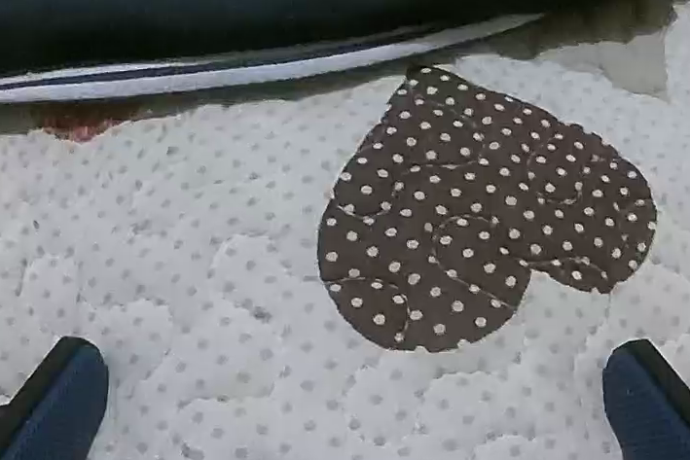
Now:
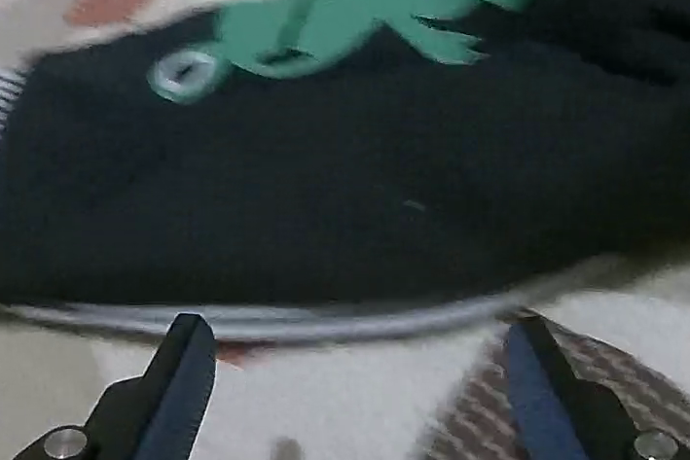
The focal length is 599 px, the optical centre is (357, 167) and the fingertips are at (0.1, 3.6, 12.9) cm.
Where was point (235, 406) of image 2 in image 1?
[88, 182]
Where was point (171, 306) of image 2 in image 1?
[11, 76]
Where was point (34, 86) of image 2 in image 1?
out of view
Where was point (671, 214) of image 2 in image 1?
out of view
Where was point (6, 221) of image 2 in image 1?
out of view
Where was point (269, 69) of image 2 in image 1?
out of view
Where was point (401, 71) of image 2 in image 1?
out of view
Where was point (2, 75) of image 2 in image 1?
out of view
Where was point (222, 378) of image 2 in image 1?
[69, 154]
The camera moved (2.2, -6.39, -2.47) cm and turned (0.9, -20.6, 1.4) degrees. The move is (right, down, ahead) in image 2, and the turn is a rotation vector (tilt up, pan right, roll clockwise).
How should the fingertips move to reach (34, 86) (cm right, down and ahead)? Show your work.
In image 1: out of view, so can't triangulate
Depth by eye ≈ 26.5 cm
Right of the camera ≈ -16.0 cm
Down from the camera ≈ -4.1 cm
From the fingertips = (right, down, depth) - fingertips = (-16.0, -4.1, 26.5) - (0.1, 3.6, 12.9) = (-16.1, -7.7, 13.6) cm
Would the fingertips close on that exact spot? no
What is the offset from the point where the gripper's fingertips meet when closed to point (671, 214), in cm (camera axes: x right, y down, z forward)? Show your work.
In image 1: out of view, so can't triangulate
Depth by eye ≈ 14.7 cm
Right of the camera ≈ 8.6 cm
Down from the camera ≈ 1.3 cm
From the fingertips = (right, down, depth) - fingertips = (8.6, 1.3, 14.7) - (0.1, 3.6, 12.9) = (8.5, -2.3, 1.8) cm
Would the fingertips close on that exact spot? no
